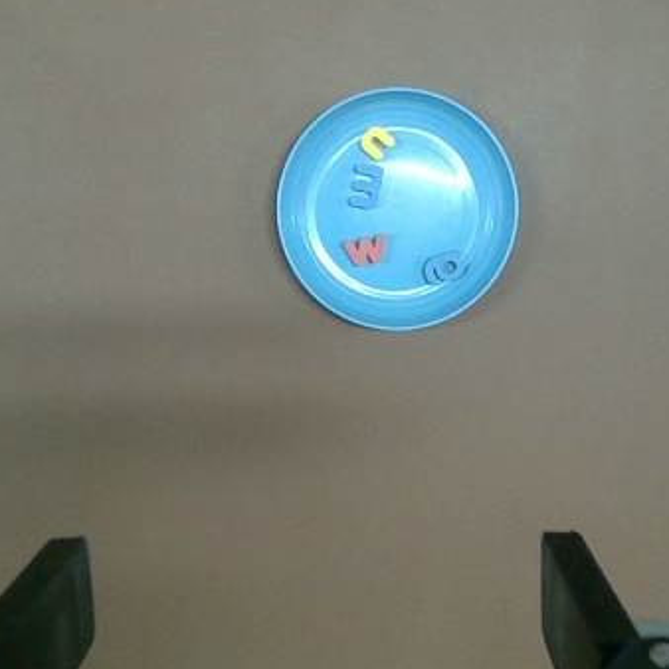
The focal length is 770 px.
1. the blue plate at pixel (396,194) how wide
Close to 0.195 meters.
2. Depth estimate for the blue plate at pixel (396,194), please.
Around 0.638 meters.
